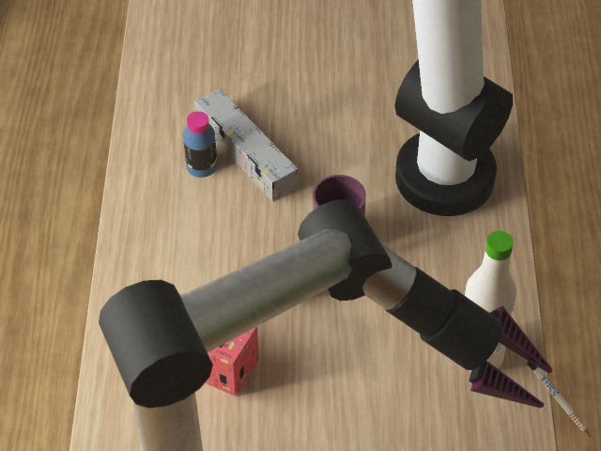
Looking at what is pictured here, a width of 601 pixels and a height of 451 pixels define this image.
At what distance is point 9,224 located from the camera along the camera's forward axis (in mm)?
3023

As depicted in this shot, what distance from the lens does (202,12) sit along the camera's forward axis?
7.036 ft

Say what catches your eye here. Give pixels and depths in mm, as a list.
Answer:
- pencil [558, 396]: 1435 mm
- bottle [199, 146]: 1883 mm

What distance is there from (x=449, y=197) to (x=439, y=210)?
25 millimetres

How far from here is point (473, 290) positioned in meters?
1.624

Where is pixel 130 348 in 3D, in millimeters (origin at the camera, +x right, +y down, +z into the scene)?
(-128, 93, 1045)

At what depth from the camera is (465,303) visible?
1.375 meters

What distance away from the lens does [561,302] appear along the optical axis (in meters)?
2.889

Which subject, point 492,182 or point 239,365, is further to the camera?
point 492,182

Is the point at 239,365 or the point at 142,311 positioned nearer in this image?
the point at 142,311

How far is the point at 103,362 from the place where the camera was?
1.742 metres

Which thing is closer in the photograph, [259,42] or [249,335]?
[249,335]

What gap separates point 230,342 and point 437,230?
36.2 cm

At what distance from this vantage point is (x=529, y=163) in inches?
123.28

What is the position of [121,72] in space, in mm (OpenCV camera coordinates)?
(-267, -228, 2063)

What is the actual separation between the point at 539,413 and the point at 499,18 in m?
0.706

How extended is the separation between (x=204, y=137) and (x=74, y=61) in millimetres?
1542

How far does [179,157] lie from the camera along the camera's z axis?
6.421 ft
